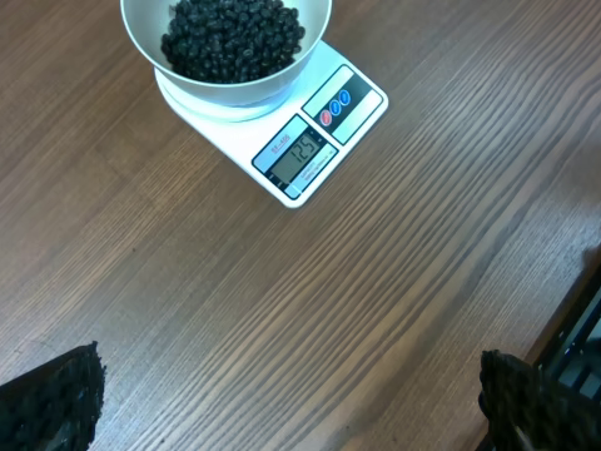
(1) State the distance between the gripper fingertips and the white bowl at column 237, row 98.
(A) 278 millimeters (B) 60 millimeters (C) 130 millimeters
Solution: (A) 278 millimeters
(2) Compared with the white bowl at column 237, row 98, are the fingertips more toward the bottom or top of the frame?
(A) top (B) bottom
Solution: (B) bottom
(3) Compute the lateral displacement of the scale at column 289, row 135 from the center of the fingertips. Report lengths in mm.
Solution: 10 millimeters to the left.
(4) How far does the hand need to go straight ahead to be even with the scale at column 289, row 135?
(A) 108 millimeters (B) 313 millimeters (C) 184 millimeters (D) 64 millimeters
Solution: (B) 313 millimeters
